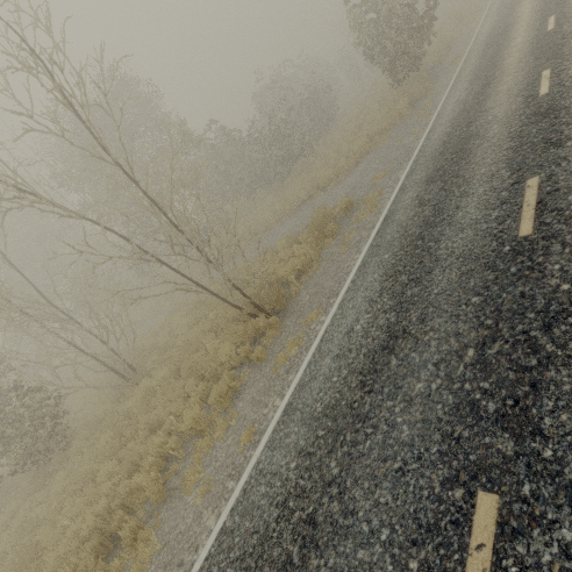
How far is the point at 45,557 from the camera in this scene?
24.9 ft

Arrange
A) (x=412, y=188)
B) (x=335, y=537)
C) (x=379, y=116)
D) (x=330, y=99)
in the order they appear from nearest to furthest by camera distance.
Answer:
(x=335, y=537)
(x=412, y=188)
(x=379, y=116)
(x=330, y=99)

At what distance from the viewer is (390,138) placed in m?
15.0

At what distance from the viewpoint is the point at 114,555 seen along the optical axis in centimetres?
710

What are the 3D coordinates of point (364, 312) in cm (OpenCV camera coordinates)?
(141, 44, 664)

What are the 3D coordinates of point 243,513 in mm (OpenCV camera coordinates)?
(-556, 3030, 5273)

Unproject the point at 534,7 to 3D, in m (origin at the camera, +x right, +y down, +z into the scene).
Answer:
(9.78, -10.97, 13.52)

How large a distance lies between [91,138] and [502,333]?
22939mm

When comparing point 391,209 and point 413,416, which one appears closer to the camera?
point 413,416

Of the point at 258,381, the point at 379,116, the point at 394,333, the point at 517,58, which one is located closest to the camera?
the point at 394,333

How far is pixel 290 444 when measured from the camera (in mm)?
5559

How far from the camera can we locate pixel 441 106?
504 inches

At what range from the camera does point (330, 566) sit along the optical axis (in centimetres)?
380

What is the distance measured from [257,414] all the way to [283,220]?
12639 mm

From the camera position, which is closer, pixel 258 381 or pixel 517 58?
pixel 258 381

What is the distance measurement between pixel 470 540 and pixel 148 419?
28.8ft

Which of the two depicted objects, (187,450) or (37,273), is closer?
(187,450)

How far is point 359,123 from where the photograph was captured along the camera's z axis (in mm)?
20023

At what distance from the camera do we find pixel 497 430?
3531mm

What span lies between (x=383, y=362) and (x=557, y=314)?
221cm

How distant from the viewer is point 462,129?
9.61 metres

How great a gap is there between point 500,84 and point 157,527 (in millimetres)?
13295

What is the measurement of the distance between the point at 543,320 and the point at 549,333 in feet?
0.63
